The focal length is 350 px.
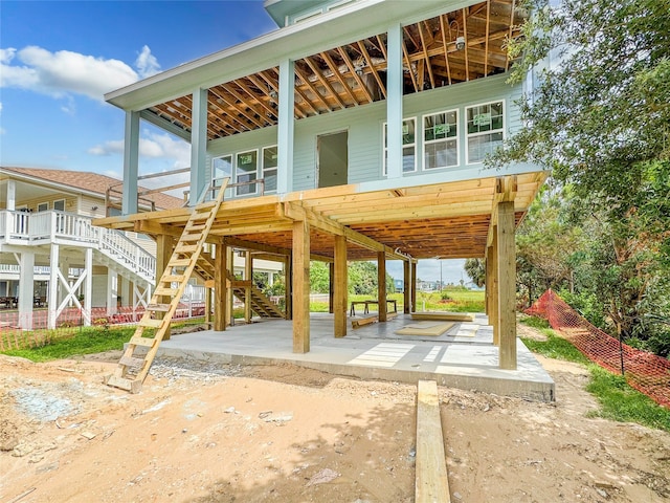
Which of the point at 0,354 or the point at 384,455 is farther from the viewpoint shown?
the point at 0,354

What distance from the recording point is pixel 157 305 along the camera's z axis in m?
5.94

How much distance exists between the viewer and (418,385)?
495 cm

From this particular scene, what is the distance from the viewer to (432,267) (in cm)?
4778

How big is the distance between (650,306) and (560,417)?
524 cm

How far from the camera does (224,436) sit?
365 centimetres

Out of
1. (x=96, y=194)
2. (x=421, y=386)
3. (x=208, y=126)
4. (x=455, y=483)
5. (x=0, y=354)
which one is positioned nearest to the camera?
(x=455, y=483)

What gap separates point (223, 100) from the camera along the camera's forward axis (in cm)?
818

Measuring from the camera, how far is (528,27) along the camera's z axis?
172 inches

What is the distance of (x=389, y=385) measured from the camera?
5.07m

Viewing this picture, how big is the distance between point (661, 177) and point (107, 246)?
49.5 feet

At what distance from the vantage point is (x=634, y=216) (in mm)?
4012

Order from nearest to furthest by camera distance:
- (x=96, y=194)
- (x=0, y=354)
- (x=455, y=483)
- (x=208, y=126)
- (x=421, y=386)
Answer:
(x=455, y=483), (x=421, y=386), (x=0, y=354), (x=208, y=126), (x=96, y=194)

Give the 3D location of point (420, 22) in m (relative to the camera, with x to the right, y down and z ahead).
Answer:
(1.45, -3.89, 5.94)

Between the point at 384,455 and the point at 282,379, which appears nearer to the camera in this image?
the point at 384,455

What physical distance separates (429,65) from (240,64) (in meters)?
3.74

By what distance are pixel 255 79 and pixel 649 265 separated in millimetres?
8412

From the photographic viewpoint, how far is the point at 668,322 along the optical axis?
4941mm

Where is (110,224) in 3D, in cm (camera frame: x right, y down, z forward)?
(-515, -61, 801)

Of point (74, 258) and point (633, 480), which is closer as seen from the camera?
point (633, 480)

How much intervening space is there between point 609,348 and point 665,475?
19.5 ft

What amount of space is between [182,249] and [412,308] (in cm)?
1225

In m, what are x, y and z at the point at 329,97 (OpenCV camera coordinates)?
(-0.14, -3.61, 8.23)
